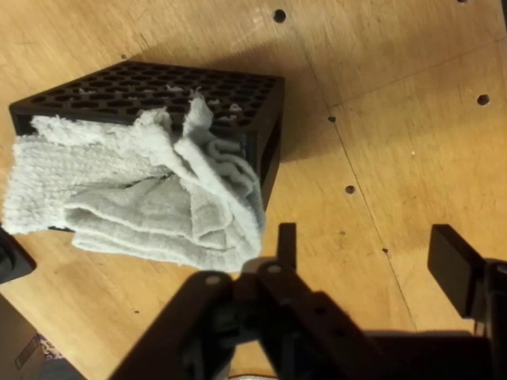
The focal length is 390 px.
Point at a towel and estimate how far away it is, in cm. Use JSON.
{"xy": [150, 190], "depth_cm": 23.3}
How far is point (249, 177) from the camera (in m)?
0.194
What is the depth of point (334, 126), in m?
0.334
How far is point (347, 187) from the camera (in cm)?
36.1
